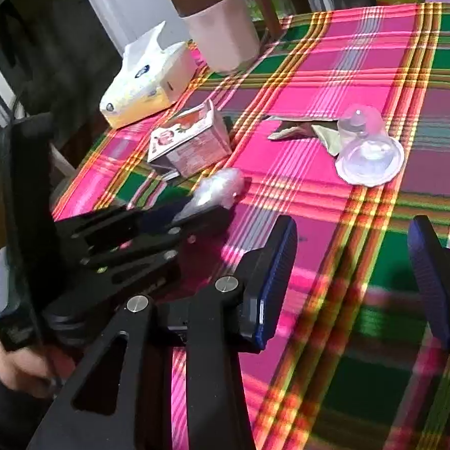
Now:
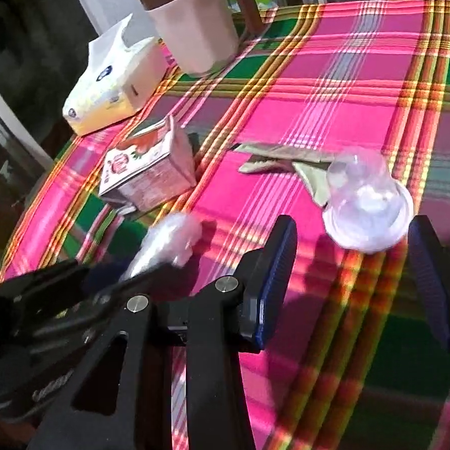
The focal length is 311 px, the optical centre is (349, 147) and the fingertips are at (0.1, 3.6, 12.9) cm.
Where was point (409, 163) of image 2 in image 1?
[401, 125]
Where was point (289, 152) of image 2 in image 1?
[309, 118]
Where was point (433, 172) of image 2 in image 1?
[420, 130]
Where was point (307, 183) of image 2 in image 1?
[323, 140]
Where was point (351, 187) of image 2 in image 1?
[358, 142]
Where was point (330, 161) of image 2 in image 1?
[341, 119]
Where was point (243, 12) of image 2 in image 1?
[265, 19]
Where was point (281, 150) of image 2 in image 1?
[303, 118]
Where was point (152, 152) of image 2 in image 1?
[196, 126]
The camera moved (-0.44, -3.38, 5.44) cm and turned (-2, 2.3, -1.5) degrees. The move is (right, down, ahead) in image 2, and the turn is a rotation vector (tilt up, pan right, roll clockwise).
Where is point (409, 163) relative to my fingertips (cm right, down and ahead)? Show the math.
In image 1: (401, 125)
Lens distortion: small
Without the rotation = (401, 125) rotated by (2, -2.3, 1.5) degrees = (389, 115)
Parallax in y = 115 − 163 = -48 px
Pixels from centre = 115 − 147 = -32 px
Depth = (focal length × move down − pixels from centre × move ahead) ÷ parallax = (311 × (-3.38) − (-32) × 5.44) ÷ (-48) = (-1051.18 − (-174.08)) ÷ (-48) = -877.1 ÷ (-48) = 18.3 cm
Right of the camera = (x − centre x) × depth ÷ focal length = (409 − 349) × 18.3 ÷ 311 = 3.5 cm
Down from the camera = (y − centre y) × depth ÷ focal length = (163 − 147) × 18.3 ÷ 311 = 0.9 cm
From the fingertips = (right, down, depth) − fingertips = (3.5, 0.9, 18.3) − (0.1, 3.6, 12.9) = (3.4, -2.7, 5.4) cm
If I closed now, would that point be between the fingertips? no
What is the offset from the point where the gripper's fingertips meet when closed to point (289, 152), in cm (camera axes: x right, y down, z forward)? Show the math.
In image 1: (309, 118)
Lens distortion: small
Without the rotation = (309, 118) rotated by (2, -2.3, 1.5) degrees = (297, 106)
Parallax in y = 106 − 152 = -46 px
Pixels from centre = 106 − 147 = -41 px
Depth = (focal length × move down − pixels from centre × move ahead) ÷ parallax = (311 × (-3.38) − (-41) × 5.44) ÷ (-46) = (-1051.18 − (-223.04)) ÷ (-46) = -828.14 ÷ (-46) = 18.0 cm
Right of the camera = (x − centre x) × depth ÷ focal length = (289 − 349) × 18.0 ÷ 311 = -3.5 cm
Down from the camera = (y − centre y) × depth ÷ focal length = (152 − 147) × 18.0 ÷ 311 = 0.3 cm
From the fingertips = (right, down, depth) − fingertips = (-3.5, 0.3, 18.0) − (0.1, 3.6, 12.9) = (-3.6, -3.3, 5.1) cm
If I closed now, would that point be between the fingertips? no
